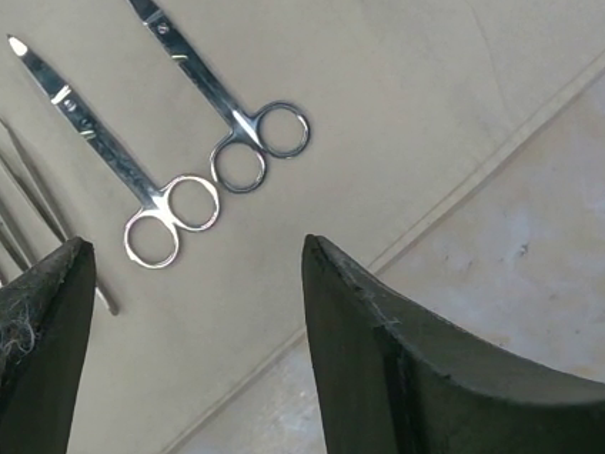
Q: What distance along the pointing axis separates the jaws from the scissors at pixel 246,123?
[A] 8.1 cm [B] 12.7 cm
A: B
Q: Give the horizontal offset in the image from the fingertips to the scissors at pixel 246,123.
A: right by 2.0 cm
